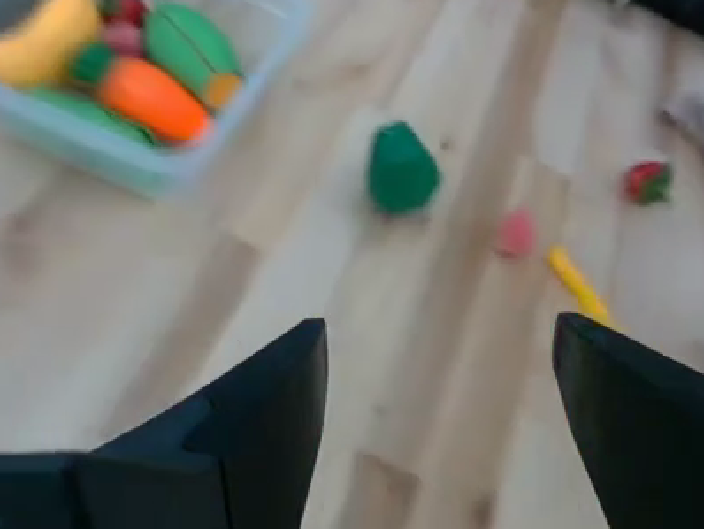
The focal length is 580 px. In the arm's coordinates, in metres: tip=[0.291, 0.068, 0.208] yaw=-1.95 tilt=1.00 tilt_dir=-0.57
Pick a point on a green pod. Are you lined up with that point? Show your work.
Green pod: pixel (190, 48)
Spot straight below the gripper: (281, 526)
Error right in the image ≈ -0.093 m
Error up in the image ≈ 0.252 m
Image right, in the arm's axes = (cos(yaw), sin(yaw)) = (cos(-1.95), sin(-1.95)) = (-0.370, -0.929)
Image up, in the arm's axes = (-sin(yaw), cos(yaw)) = (0.929, -0.370)
Move = error right × image right + error up × image up = -0.093 × (-0.370, -0.929) + 0.252 × (0.929, -0.370) = (0.269, -0.007) m
Goal = tip + move = (0.291, 0.068) + (0.269, -0.007) = (0.560, 0.061) m
Length of the move = √(0.269² + (-0.007)²) = 0.269 m
Lined up (within 0.02 m)? 0.269 ≥ 0.02, so no
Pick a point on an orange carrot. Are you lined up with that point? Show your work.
Orange carrot: pixel (138, 91)
Spot straight below the gripper: (281, 526)
Error right in the image ≈ -0.116 m
Error up in the image ≈ 0.220 m
Image right, in the arm's axes = (cos(yaw), sin(yaw)) = (cos(-1.95), sin(-1.95)) = (-0.370, -0.929)
Image up, in the arm's axes = (-sin(yaw), cos(yaw)) = (0.929, -0.370)
Move = error right × image right + error up × image up = -0.116 × (-0.370, -0.929) + 0.220 × (0.929, -0.370) = (0.247, 0.026) m
Goal = tip + move = (0.291, 0.068) + (0.247, 0.026) = (0.538, 0.094) m
Length of the move = √(0.247² + 0.026²) = 0.248 m
Lined up (within 0.02 m)? 0.248 ≥ 0.02, so no
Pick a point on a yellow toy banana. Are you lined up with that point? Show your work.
Yellow toy banana: pixel (23, 55)
Spot straight below the gripper: (281, 526)
Error right in the image ≈ -0.180 m
Error up in the image ≈ 0.227 m
Image right, in the arm's axes = (cos(yaw), sin(yaw)) = (cos(-1.95), sin(-1.95)) = (-0.370, -0.929)
Image up, in the arm's axes = (-sin(yaw), cos(yaw)) = (0.929, -0.370)
Move = error right × image right + error up × image up = -0.180 × (-0.370, -0.929) + 0.227 × (0.929, -0.370) = (0.277, 0.083) m
Goal = tip + move = (0.291, 0.068) + (0.277, 0.083) = (0.568, 0.151) m
Length of the move = √(0.277² + 0.083²) = 0.289 m
Lined up (within 0.02 m)? 0.289 ≥ 0.02, so no
